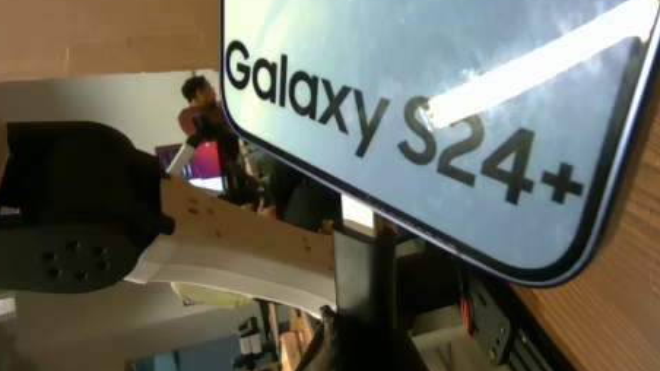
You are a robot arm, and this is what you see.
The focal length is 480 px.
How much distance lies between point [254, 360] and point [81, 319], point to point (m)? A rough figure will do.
About 2.05 m apart.

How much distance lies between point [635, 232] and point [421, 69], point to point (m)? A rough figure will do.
About 0.31 m apart.

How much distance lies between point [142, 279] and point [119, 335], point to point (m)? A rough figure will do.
About 4.42 m apart.

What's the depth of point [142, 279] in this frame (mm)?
That's 316 mm.

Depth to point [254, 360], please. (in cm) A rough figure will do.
Depth: 293 cm.

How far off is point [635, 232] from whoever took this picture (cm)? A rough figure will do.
Estimated at 30 cm.

